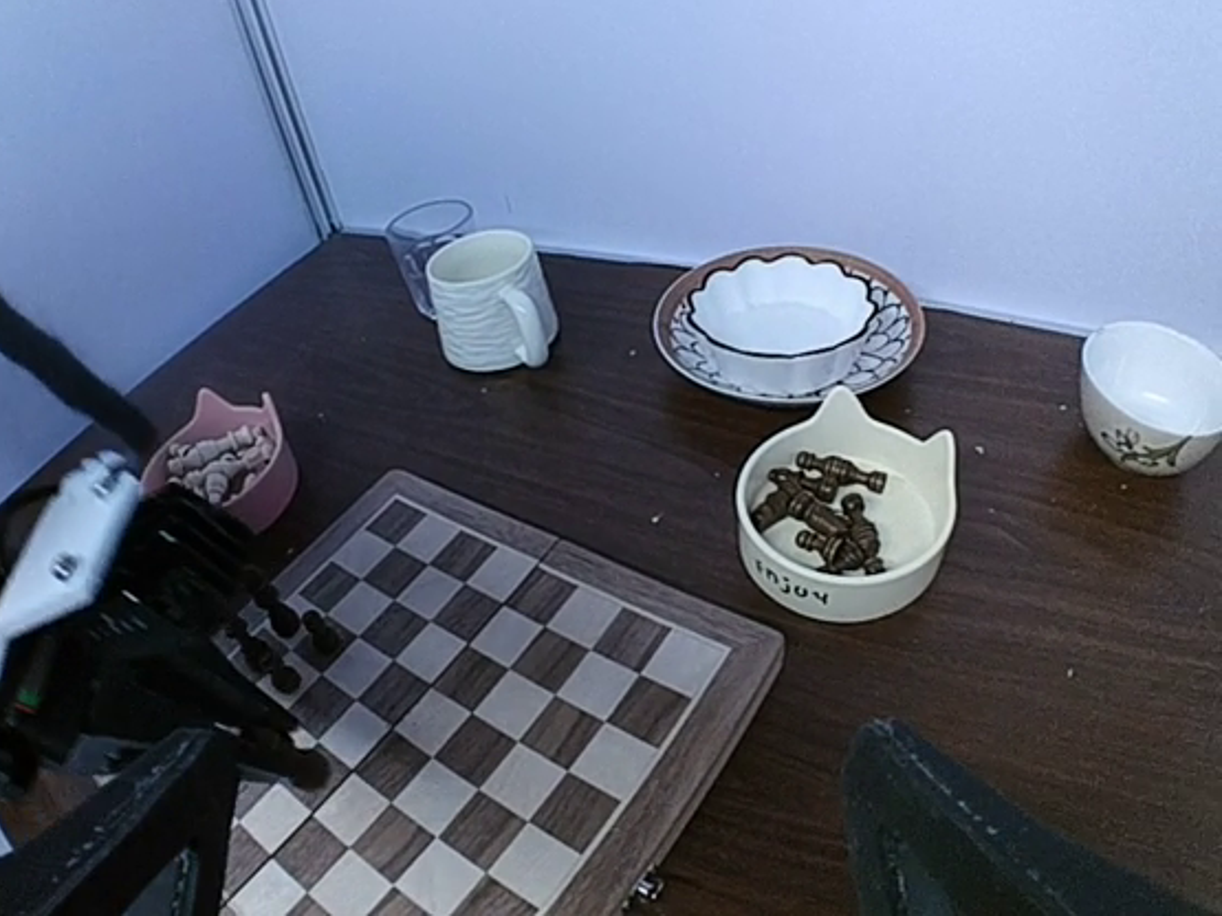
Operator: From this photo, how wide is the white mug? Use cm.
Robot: Best guess: 9.0 cm.
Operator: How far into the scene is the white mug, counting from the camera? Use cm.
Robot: I'd say 58.3 cm.
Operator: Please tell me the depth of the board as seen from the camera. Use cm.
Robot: Approximately 33.9 cm.
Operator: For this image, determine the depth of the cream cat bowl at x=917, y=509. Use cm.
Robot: About 39.7 cm from the camera.
